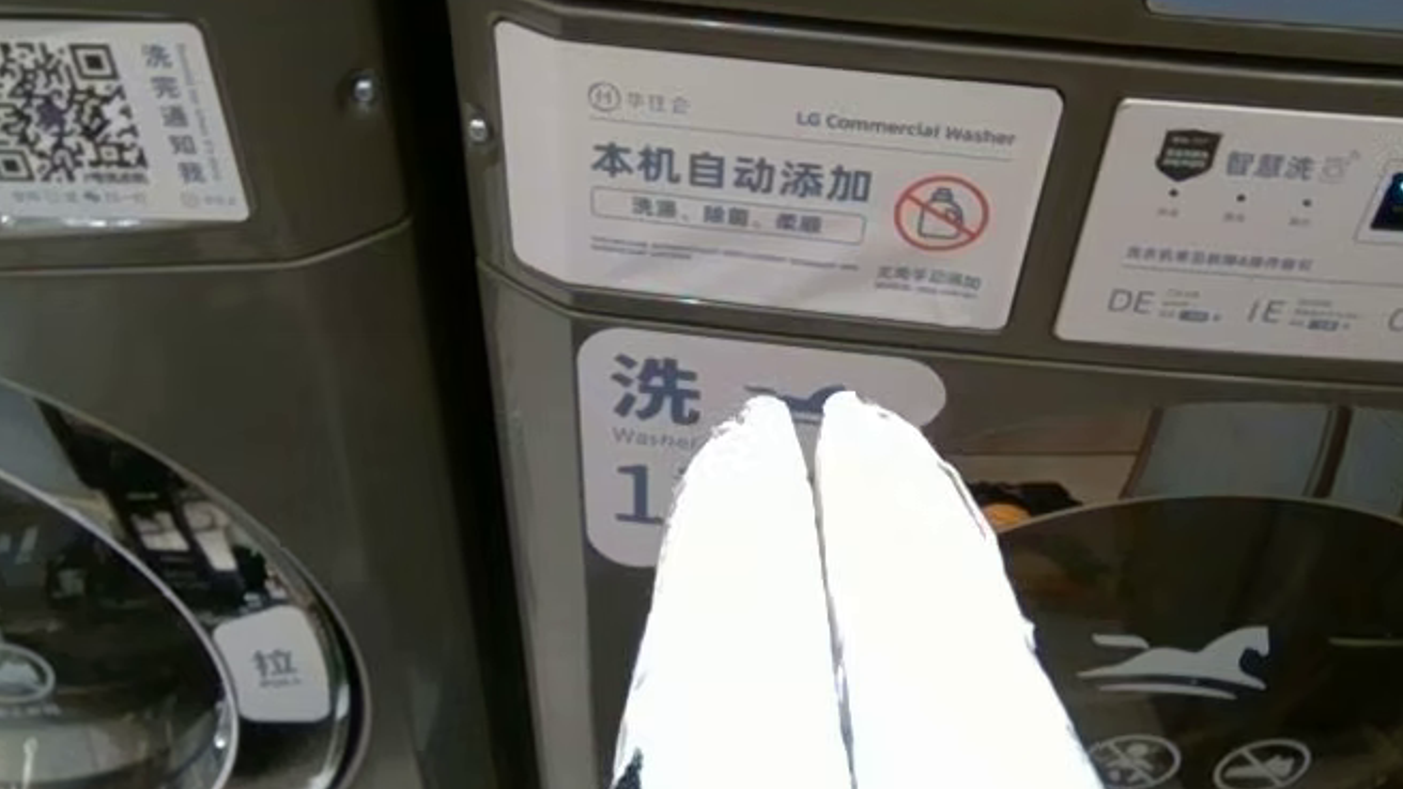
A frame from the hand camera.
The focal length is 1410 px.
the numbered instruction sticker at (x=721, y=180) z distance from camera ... 0.497 m
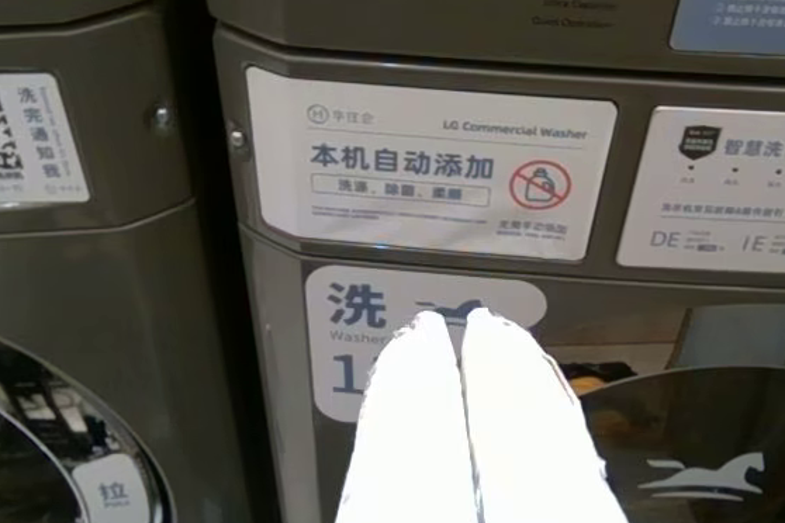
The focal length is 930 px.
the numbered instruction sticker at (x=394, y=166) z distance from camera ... 0.501 m
